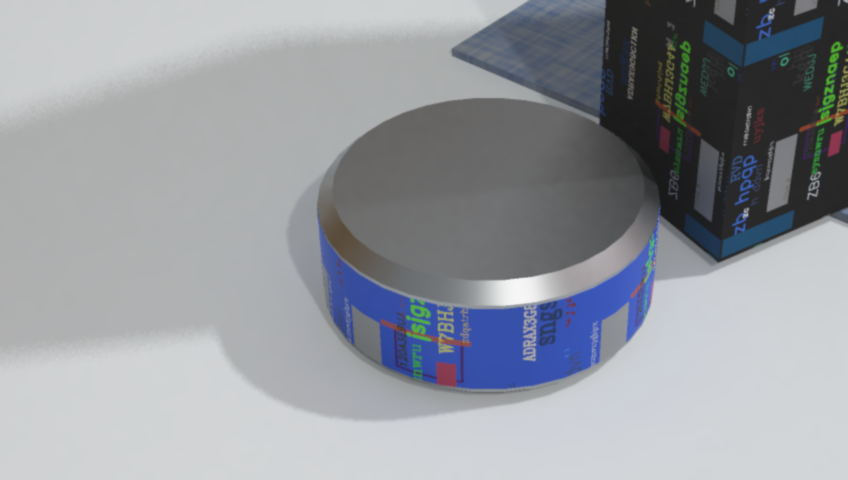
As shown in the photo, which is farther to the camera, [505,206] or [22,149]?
[22,149]

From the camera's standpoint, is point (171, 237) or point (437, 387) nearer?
point (437, 387)

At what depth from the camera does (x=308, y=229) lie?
0.42 metres

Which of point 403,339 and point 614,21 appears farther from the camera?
point 614,21

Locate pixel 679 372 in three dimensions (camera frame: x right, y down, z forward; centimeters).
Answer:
(6.2, 3.2, 37.1)

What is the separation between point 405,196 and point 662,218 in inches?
3.36

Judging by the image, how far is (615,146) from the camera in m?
0.39

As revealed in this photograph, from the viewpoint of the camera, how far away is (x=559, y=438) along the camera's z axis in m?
0.35

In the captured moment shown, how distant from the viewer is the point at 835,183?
406 mm

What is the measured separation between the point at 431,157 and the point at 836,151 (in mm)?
107

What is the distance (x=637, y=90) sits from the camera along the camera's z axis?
1.325 feet

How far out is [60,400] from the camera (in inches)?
14.52

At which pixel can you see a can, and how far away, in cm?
[488,244], 35.6 cm

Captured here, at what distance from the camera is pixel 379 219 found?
14.36 inches

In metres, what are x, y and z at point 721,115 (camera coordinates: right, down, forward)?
(0.073, -0.031, 0.375)

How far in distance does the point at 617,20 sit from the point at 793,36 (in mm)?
53

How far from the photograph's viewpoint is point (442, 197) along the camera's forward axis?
0.37m
